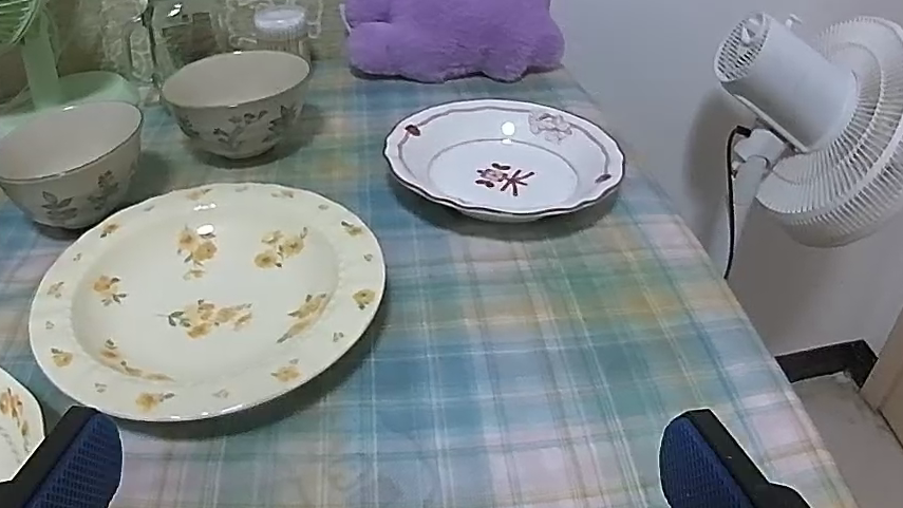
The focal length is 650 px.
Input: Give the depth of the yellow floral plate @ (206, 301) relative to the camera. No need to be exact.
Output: 381 millimeters
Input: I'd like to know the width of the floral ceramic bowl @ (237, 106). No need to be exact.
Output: 103 millimeters
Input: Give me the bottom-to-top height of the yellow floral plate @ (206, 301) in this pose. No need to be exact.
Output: 34 millimeters
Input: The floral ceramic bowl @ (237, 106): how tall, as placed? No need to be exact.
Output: 68 millimeters
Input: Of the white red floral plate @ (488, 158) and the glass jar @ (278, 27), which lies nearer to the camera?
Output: the white red floral plate
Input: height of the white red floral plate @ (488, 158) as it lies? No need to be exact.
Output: 26 millimeters
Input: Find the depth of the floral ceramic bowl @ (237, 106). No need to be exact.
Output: 468 millimeters
